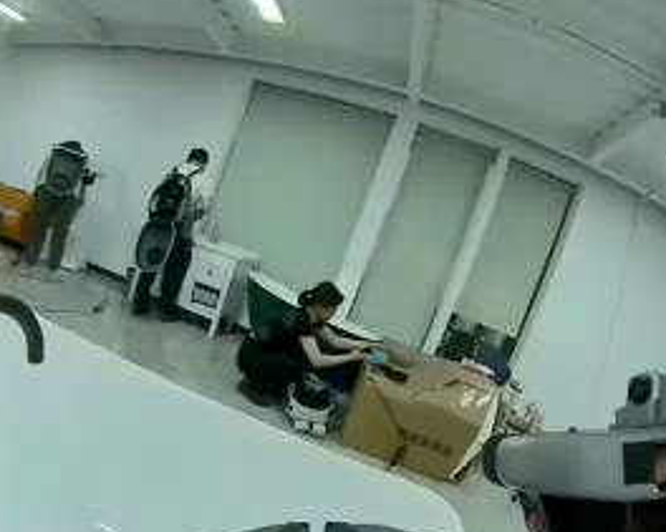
the point at x=409, y=1 depth value: 2.58 m
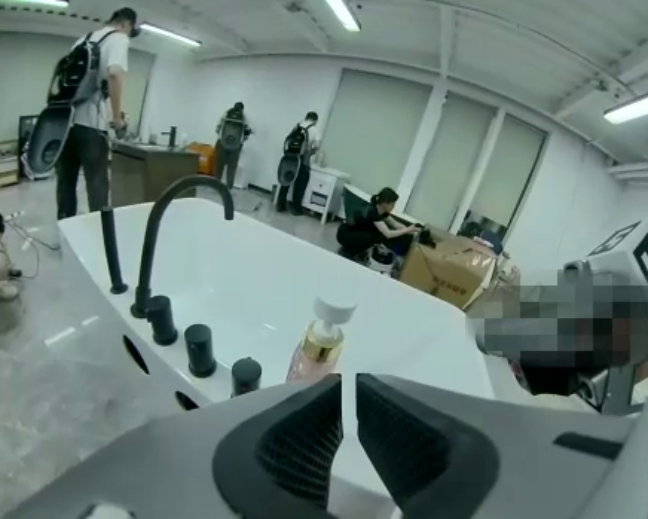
the point at x=259, y=76 depth value: 3.62 m
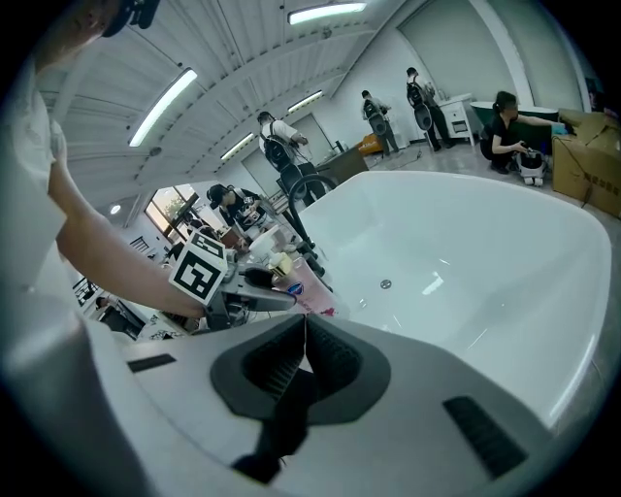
the point at x=411, y=162 depth value: 2.14 m
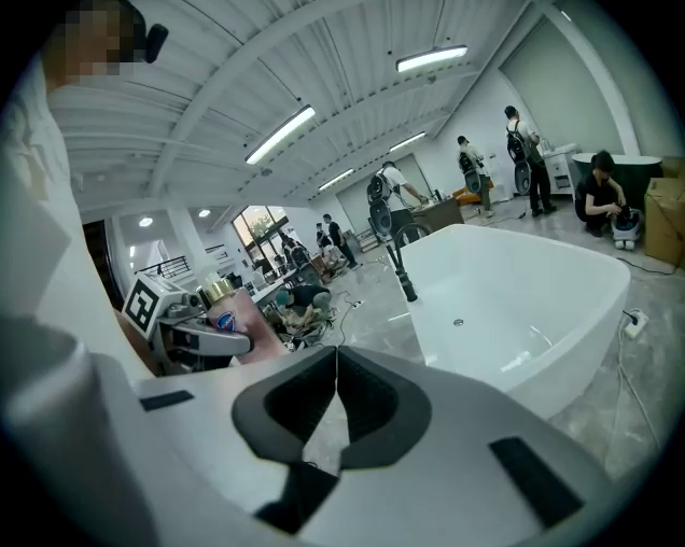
the point at x=459, y=302 depth value: 1.10 m
